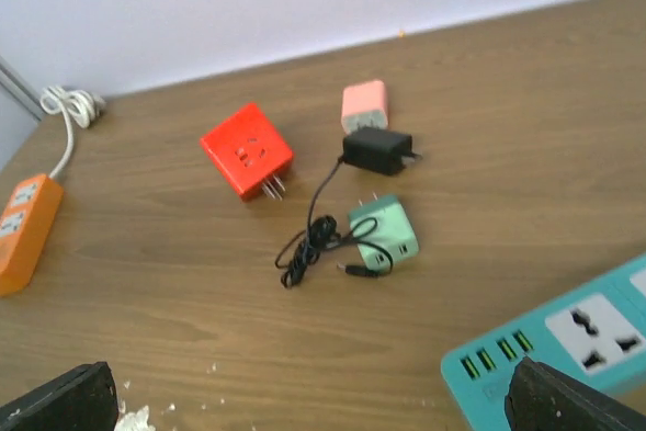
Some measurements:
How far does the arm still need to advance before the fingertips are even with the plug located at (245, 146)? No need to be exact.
about 288 millimetres
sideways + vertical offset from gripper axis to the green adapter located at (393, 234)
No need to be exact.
right 57 millimetres and down 58 millimetres
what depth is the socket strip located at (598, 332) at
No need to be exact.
about 216 millimetres
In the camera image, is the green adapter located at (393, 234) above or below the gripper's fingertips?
above
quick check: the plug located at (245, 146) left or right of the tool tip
left
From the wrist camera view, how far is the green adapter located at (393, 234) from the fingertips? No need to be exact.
about 218 millimetres
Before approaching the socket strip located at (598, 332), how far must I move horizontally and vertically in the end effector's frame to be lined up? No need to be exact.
right 145 millimetres and down 65 millimetres
